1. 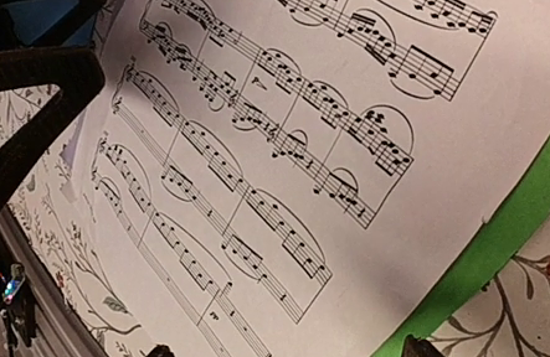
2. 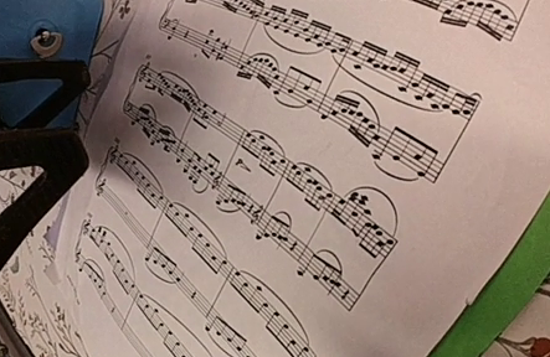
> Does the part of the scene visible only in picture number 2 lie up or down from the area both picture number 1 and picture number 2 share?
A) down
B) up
B
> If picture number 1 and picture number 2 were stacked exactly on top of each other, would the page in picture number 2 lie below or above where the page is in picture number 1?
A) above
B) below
B
